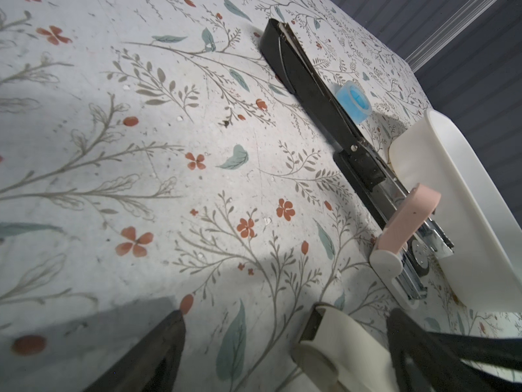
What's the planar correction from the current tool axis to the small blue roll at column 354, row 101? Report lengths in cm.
You'd move 8.9 cm to the right and 6.3 cm up.
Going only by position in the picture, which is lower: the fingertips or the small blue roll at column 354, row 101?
In the picture, the fingertips appear lower than the small blue roll at column 354, row 101.
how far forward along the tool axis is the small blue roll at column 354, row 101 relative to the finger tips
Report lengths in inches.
Estimated 9.1 in.
